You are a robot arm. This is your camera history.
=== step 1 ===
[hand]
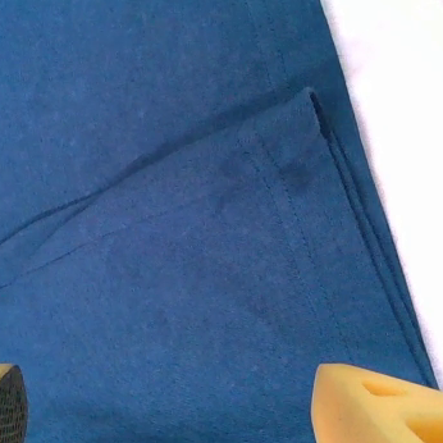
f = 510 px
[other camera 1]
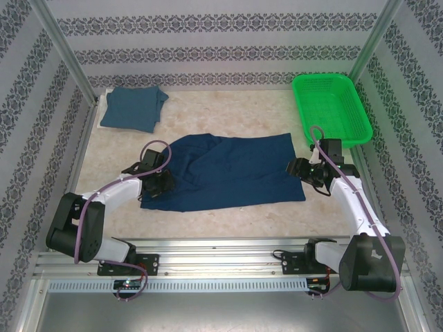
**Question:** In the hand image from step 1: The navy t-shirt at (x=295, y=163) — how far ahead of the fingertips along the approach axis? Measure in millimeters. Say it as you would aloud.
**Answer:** one hundred two millimetres

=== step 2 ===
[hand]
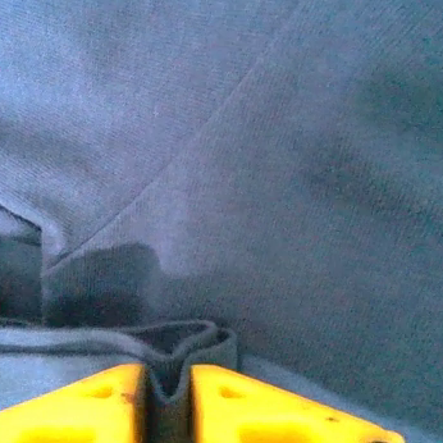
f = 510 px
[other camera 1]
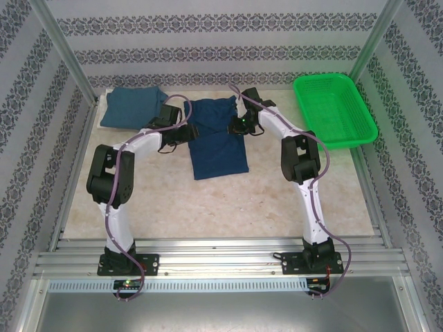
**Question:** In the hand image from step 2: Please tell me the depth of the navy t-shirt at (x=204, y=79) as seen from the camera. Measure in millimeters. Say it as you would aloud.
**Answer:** ninety-six millimetres

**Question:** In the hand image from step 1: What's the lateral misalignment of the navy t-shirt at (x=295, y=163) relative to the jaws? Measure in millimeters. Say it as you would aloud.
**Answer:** forty-seven millimetres right

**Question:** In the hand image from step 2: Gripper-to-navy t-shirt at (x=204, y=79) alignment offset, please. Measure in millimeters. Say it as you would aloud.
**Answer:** seven millimetres right; fifty-one millimetres up

